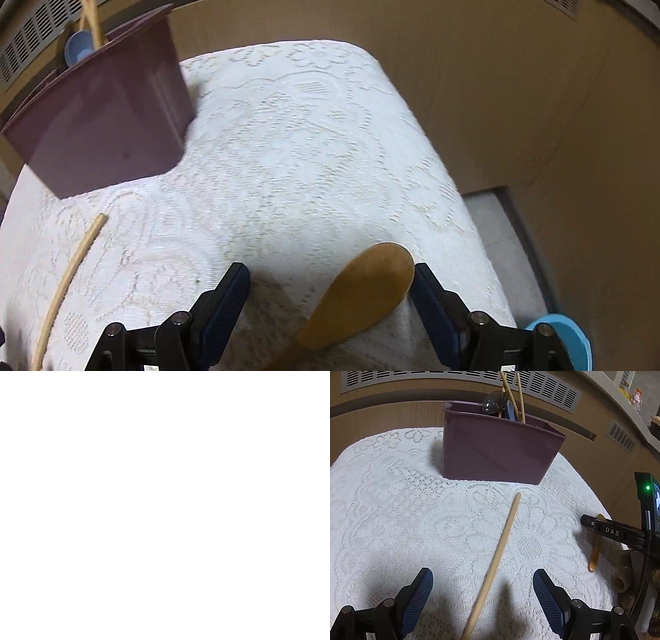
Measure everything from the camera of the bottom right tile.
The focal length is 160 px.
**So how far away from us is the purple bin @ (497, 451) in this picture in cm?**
Roughly 21.7 cm.

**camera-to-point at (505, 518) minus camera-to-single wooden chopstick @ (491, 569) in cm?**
by 5.6 cm

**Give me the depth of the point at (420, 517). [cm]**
About 17.4 cm.

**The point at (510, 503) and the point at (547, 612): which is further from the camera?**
That would be the point at (510, 503).

